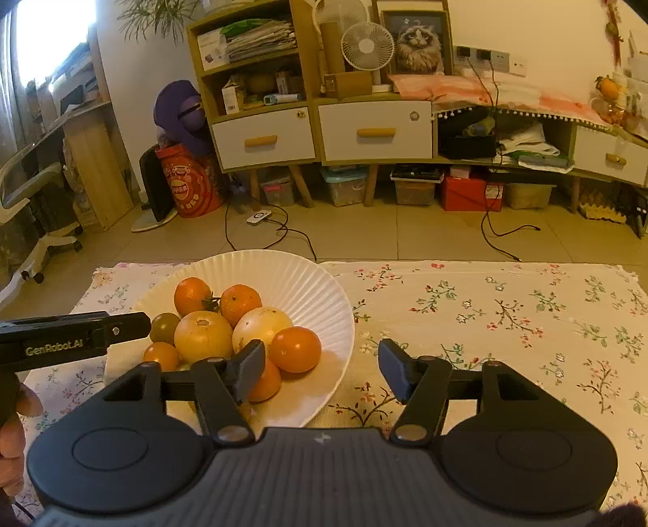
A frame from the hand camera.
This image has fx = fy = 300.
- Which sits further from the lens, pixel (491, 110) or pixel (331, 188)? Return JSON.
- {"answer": "pixel (331, 188)"}
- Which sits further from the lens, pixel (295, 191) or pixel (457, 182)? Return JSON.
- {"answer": "pixel (295, 191)"}
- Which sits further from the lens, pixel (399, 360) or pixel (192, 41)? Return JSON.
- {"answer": "pixel (192, 41)"}
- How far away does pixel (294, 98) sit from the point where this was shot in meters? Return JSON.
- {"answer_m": 0.868}
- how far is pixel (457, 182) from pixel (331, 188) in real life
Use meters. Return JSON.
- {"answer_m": 0.450}
